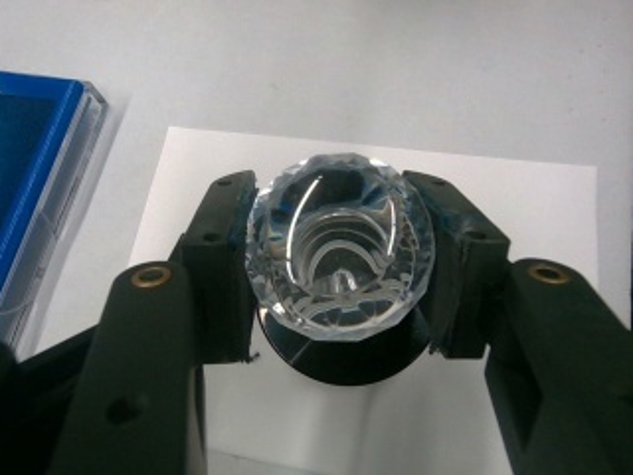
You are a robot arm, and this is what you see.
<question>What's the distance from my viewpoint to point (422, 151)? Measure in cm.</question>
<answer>14.7 cm.</answer>
